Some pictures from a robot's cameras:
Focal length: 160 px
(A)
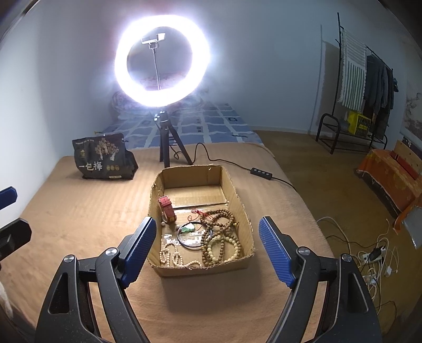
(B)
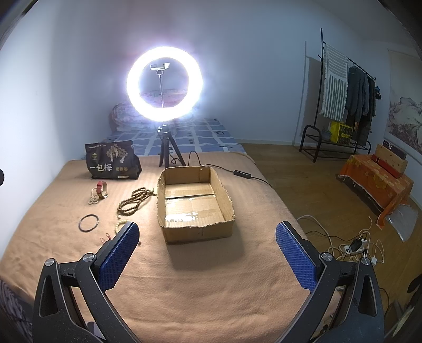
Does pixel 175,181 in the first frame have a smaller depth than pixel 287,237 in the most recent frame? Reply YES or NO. NO.
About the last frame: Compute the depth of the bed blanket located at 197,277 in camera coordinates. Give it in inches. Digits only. 11
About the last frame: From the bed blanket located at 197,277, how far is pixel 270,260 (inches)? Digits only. 6
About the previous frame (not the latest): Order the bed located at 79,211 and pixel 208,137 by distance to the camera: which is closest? bed located at 79,211
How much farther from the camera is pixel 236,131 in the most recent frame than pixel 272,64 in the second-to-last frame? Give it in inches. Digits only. 22
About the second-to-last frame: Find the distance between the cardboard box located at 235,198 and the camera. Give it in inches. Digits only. 13
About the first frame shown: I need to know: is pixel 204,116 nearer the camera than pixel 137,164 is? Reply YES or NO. NO.
